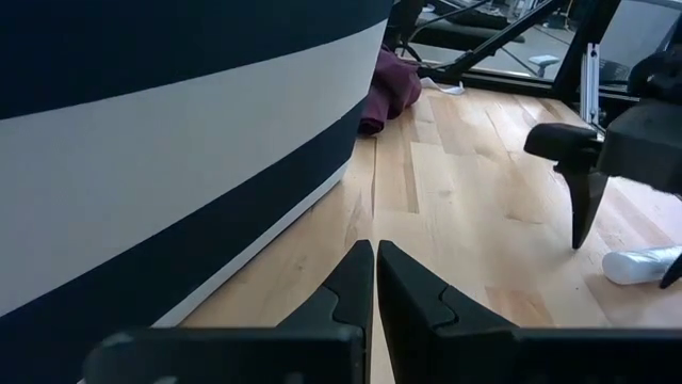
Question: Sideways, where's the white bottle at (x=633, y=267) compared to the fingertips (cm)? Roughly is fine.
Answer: Right: 22 centimeters

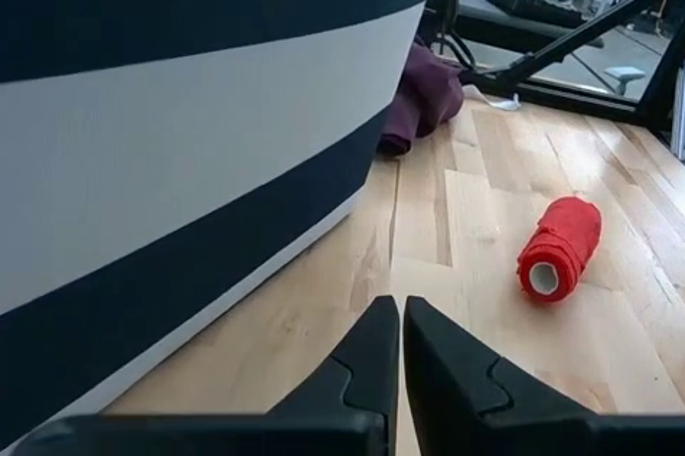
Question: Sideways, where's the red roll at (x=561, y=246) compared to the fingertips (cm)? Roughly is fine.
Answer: Right: 12 centimeters

